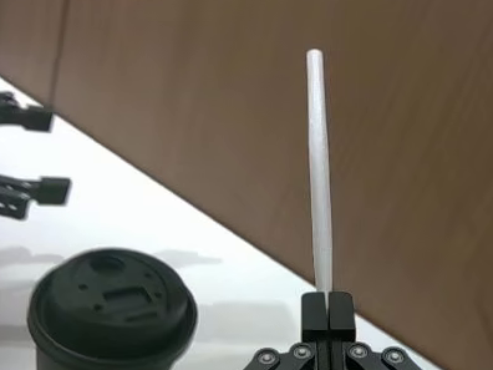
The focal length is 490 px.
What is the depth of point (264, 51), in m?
0.49
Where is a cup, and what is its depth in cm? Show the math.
Location: (111, 317)
Edge pixels: (36, 357), (190, 339)
Size in the image = √((190 - 36)² + (357 - 339)²) = 155 px
Physical size ≈ 7.4 cm
Depth = focal length × physical size / size in the image = 490 × 7.4 / 155 = 23.4 cm
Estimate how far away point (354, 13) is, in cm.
43.7
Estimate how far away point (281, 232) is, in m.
0.54
